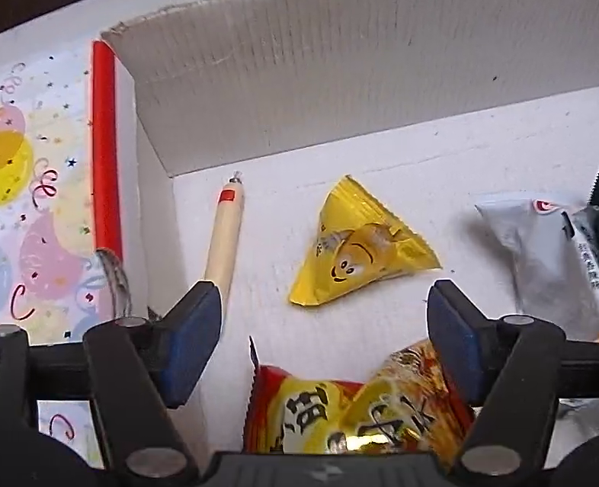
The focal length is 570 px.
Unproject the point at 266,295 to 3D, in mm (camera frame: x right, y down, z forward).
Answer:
(-16, 25, 274)

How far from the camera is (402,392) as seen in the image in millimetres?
192

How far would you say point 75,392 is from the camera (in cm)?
9.4

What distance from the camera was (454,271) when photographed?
27.1 cm

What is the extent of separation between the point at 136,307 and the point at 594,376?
0.137 metres

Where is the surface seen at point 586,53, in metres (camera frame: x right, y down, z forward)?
(0.159, -0.101, 0.274)

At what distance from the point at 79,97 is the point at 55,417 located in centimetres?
19.4

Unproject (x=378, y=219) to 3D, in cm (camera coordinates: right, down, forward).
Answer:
(3.4, -1.0, 24.3)

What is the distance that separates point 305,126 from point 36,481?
0.248 metres

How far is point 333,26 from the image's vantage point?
230 mm

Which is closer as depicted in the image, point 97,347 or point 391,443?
point 97,347

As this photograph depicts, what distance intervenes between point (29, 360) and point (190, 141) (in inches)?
7.92

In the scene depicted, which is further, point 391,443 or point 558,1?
point 558,1

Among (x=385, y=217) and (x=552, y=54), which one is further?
(x=552, y=54)

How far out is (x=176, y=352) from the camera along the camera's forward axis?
0.107 meters

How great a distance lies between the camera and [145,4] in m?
0.363

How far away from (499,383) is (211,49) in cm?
19.1

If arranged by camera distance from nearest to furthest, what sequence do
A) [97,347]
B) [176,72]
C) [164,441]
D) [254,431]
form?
1. [164,441]
2. [97,347]
3. [254,431]
4. [176,72]

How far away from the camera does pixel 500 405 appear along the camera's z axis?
75 millimetres

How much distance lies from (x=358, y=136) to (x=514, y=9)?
0.354 ft

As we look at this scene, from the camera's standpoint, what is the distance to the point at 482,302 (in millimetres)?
264

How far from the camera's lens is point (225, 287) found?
0.272 metres

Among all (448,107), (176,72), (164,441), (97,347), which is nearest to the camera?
(164,441)
